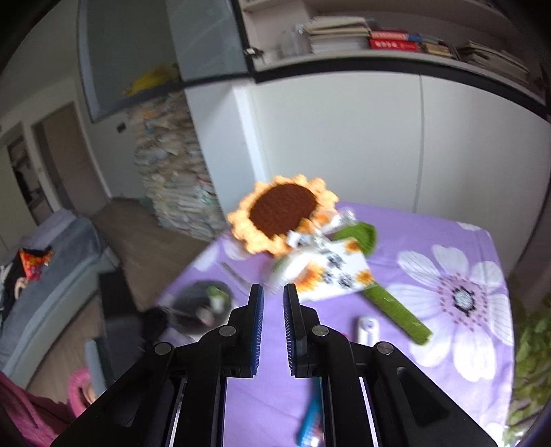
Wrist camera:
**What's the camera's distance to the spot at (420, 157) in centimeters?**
46.3

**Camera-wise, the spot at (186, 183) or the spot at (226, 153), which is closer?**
spot at (226, 153)

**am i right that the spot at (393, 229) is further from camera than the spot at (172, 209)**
No.

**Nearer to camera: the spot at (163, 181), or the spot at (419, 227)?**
spot at (419, 227)

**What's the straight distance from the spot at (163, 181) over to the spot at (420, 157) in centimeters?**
137.6

